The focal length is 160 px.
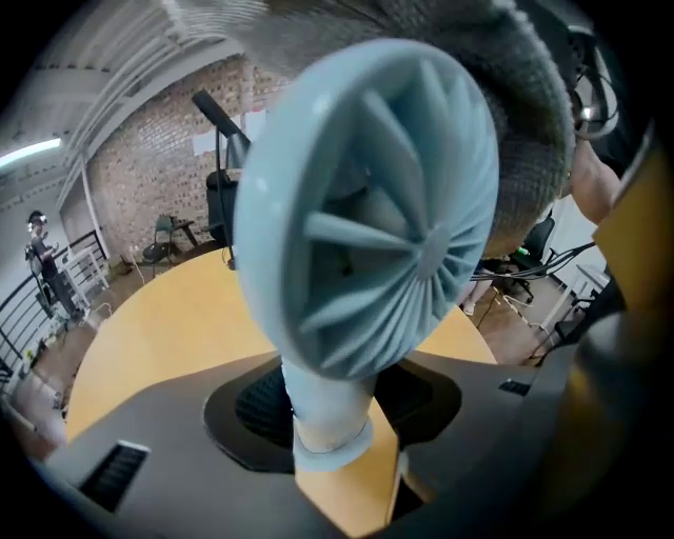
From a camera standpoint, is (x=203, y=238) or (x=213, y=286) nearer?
(x=213, y=286)

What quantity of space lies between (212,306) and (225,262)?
0.218 meters

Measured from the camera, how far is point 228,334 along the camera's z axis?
0.866 feet

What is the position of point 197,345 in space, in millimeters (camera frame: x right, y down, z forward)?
(-258, 157, 232)

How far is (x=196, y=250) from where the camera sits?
1271 millimetres

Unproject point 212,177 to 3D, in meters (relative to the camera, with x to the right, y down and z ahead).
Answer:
(-1.108, -0.806, 1.160)

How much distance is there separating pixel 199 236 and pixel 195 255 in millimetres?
591

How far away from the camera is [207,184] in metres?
1.200

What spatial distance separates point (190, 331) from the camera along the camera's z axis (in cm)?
25.5

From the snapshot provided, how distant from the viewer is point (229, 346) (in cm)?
24.2

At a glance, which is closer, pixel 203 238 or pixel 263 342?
pixel 263 342

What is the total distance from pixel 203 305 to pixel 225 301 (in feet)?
0.194

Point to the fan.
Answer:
(369,210)

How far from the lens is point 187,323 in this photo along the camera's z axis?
10.57 inches

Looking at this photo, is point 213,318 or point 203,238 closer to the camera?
point 213,318

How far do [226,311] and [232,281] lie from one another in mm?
116

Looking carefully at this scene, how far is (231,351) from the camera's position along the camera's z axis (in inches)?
9.27

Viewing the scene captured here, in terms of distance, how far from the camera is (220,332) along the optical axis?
0.266 metres
